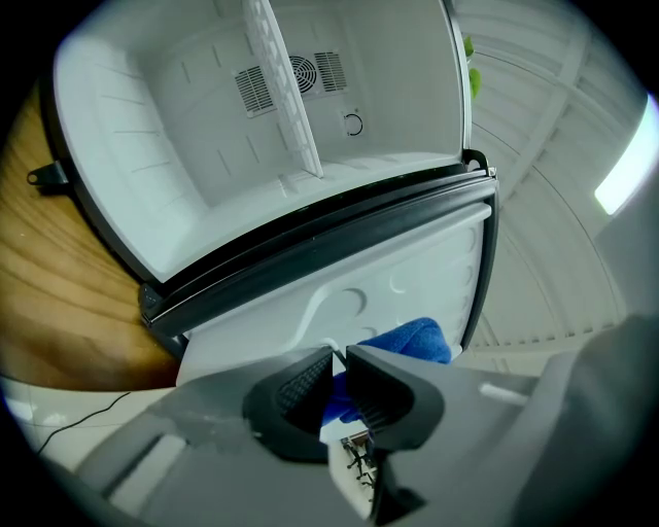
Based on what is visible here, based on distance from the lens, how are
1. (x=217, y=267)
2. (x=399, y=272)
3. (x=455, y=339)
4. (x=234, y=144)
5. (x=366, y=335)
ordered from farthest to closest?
(x=455, y=339) → (x=234, y=144) → (x=366, y=335) → (x=399, y=272) → (x=217, y=267)

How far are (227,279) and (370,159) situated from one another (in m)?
0.214

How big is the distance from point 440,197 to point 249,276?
177mm

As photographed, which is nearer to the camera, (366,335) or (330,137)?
(366,335)

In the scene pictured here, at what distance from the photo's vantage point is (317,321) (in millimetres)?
151

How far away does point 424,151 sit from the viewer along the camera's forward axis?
0.173 m

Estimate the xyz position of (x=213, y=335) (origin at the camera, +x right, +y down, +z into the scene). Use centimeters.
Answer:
(-10.6, 5.9, 10.9)

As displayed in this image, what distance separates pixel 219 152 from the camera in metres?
0.214

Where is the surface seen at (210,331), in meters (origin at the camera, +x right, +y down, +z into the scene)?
(-0.112, 0.058, 0.111)

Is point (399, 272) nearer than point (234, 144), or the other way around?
point (399, 272)

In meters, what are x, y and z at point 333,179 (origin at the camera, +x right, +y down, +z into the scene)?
(-0.003, -0.092, 0.150)

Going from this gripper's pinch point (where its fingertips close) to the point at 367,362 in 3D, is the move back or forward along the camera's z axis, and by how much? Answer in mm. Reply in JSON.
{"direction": "back", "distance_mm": 30}

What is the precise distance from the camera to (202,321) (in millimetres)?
113

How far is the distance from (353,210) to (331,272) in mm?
52

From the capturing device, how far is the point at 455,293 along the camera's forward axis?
197 millimetres

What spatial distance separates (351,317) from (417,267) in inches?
3.54

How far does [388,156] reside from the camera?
0.174m

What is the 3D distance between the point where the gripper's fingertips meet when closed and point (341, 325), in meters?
0.052

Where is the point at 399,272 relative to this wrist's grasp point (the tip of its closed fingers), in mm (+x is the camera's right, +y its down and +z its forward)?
(57, -48, 44)

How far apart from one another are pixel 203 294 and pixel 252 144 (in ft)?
0.945

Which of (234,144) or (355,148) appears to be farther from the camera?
(355,148)

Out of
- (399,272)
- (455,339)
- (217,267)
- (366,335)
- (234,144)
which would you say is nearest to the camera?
(217,267)

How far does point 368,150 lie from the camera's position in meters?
0.235

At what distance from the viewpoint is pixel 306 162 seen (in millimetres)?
188

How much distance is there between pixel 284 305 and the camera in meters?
0.110

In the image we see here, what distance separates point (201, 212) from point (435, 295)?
0.403 meters

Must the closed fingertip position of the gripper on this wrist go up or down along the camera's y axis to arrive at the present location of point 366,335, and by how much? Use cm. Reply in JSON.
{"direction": "down", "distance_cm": 2.8}
